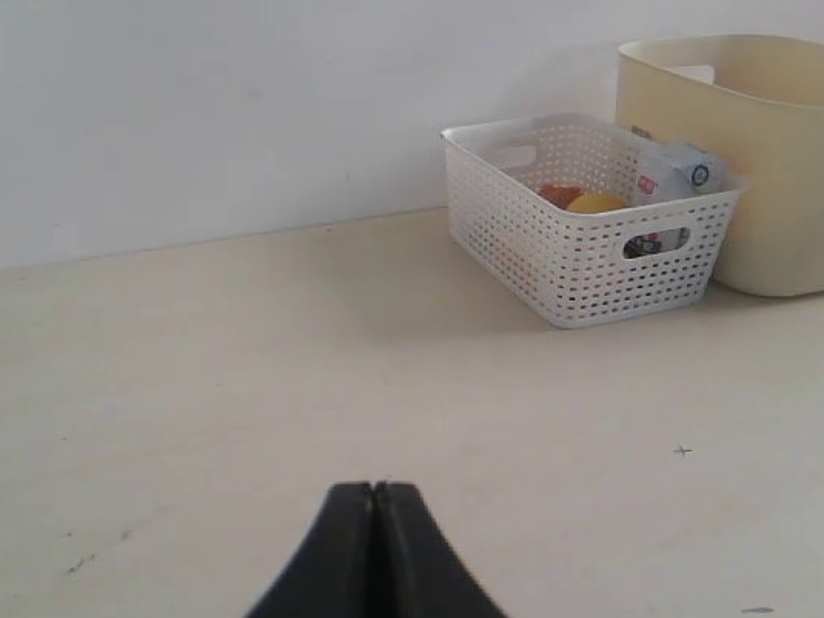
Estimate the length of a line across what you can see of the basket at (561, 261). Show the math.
True size ≈ 21.9 cm
Opposite edges: (447, 174), (710, 272)
Apparent size = √((710 − 447)² + (272 − 174)²) = 281 px
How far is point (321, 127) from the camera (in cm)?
66.7
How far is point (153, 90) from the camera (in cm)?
60.7
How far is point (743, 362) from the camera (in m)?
0.502
